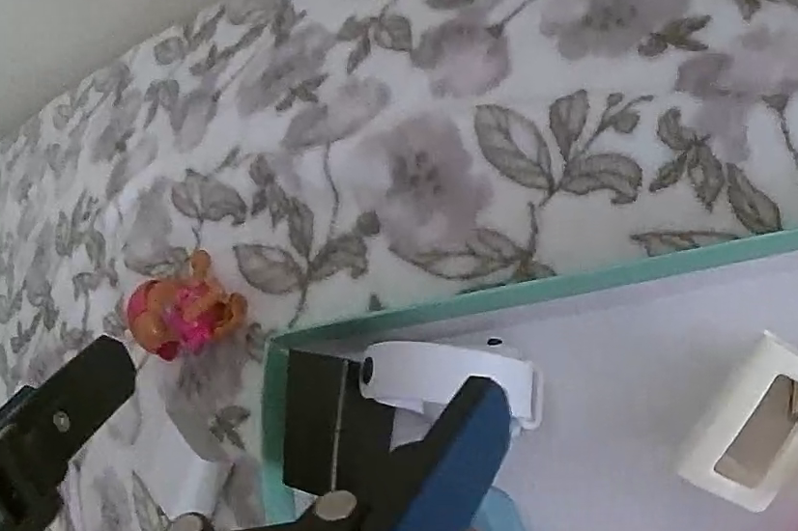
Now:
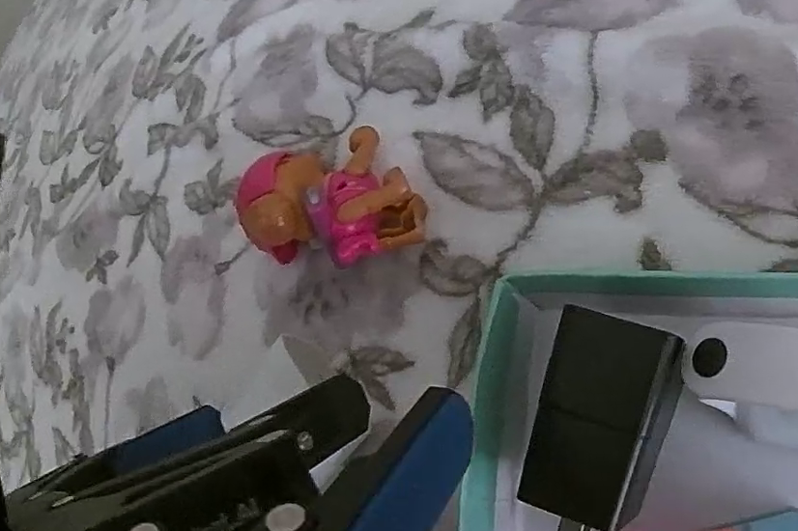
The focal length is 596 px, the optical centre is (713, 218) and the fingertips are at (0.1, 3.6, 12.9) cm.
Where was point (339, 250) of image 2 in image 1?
[189, 343]
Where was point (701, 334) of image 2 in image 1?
[365, 355]
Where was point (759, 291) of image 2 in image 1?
[422, 317]
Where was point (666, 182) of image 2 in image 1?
[381, 249]
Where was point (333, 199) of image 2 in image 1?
[180, 307]
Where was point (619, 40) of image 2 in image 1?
[343, 147]
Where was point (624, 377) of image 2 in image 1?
[322, 392]
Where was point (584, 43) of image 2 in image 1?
[321, 156]
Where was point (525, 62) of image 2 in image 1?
[288, 179]
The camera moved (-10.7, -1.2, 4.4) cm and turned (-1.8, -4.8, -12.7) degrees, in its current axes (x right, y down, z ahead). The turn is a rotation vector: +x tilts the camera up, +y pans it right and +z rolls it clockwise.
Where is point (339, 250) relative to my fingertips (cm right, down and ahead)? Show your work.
In image 1: (189, 343)
Lens distortion: too large to triangulate
Depth by eye ≈ 16.0 cm
Right of the camera ≈ -11.7 cm
Down from the camera ≈ 1.0 cm
Offset = (right, down, depth) - fingertips = (-11.7, 1.0, 16.0) - (0.1, 3.6, 12.9) = (-11.8, -2.6, 3.1) cm
Between the fingers? no
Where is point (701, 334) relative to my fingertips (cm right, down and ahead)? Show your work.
In image 1: (365, 355)
Lens distortion: too large to triangulate
Depth by eye ≈ 14.0 cm
Right of the camera = (x - centre x) * depth / focal length = (701 - 713) * 14.0 / 596 = -0.3 cm
Down from the camera = (y - centre y) * depth / focal length = (334 - 218) * 14.0 / 596 = 2.7 cm
Offset = (right, down, depth) - fingertips = (-0.3, 2.7, 14.0) - (0.1, 3.6, 12.9) = (-0.4, -0.9, 1.1) cm
Between the fingers? maybe
